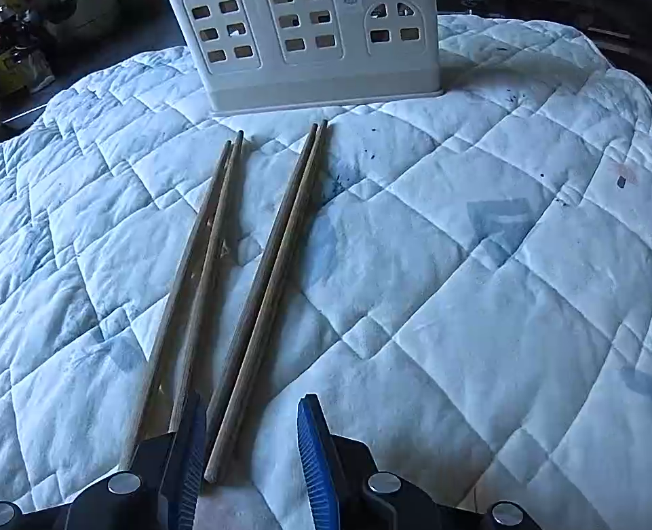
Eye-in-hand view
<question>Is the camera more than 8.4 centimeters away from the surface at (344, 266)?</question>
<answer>Yes.</answer>
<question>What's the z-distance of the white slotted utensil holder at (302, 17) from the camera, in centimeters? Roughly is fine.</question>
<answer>26 centimeters.</answer>
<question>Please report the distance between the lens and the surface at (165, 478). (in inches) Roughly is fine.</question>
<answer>3 inches.</answer>
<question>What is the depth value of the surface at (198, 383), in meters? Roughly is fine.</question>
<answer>0.16 meters.</answer>
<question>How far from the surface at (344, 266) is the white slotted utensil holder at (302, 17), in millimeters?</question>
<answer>185 millimeters.</answer>
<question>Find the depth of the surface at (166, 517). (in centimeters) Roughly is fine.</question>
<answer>6 centimeters.</answer>
